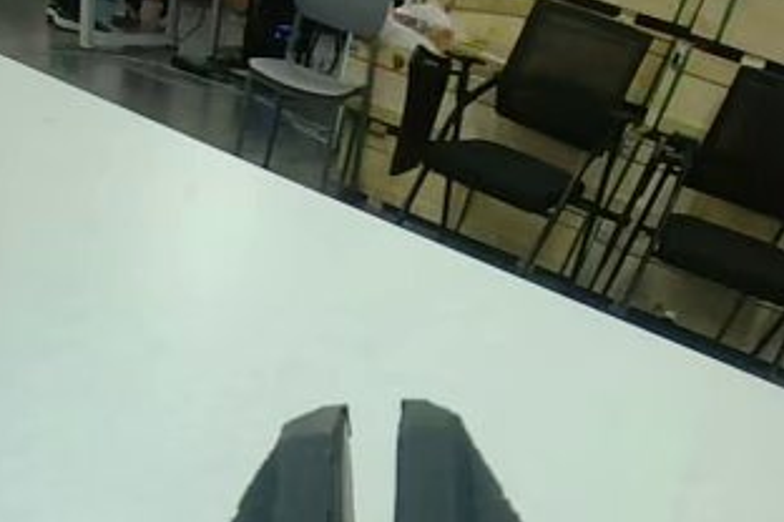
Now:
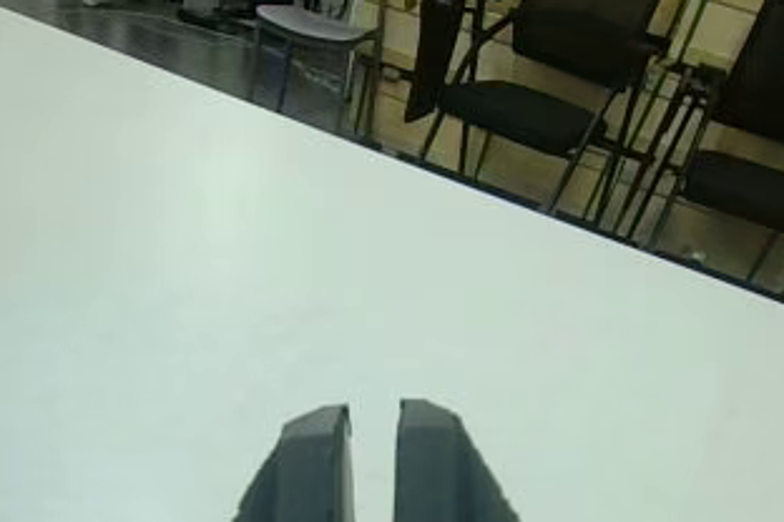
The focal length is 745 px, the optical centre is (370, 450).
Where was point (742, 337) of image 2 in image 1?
[708, 403]
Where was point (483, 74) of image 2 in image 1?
[467, 133]
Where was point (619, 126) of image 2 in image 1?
[596, 188]
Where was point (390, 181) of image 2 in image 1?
[371, 236]
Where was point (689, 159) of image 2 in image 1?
[663, 222]
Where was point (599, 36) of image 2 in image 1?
[578, 102]
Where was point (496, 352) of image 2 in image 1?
[469, 412]
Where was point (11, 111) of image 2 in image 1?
[1, 157]
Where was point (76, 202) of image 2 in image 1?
[62, 249]
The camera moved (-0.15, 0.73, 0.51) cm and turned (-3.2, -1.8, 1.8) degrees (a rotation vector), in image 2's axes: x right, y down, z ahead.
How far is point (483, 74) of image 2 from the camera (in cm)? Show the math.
Match in image 1: (467, 133)
Lens distortion: small
Without the rotation = (467, 133) rotated by (3.2, 1.8, -1.8) degrees = (483, 78)
Disparity in y = 78 - 74 = 4 px, too small to triangulate
Depth by eye ≈ 243.4 cm
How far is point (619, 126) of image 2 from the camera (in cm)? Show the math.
Match in image 1: (596, 188)
Lens distortion: small
Without the rotation = (596, 188) rotated by (3.2, 1.8, -1.8) degrees = (618, 130)
Disparity in y = 130 - 126 = 4 px, too small to triangulate
Depth by eye ≈ 232.8 cm
